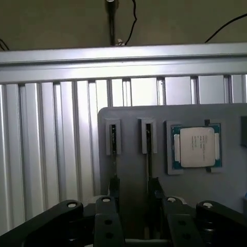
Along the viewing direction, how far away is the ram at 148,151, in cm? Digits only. 20.8
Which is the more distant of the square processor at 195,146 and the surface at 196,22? surface at 196,22
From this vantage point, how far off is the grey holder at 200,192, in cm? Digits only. 23.0
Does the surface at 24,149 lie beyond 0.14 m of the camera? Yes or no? yes
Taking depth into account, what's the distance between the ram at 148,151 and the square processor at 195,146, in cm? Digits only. 5.1
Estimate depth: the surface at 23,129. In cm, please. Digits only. 23.2
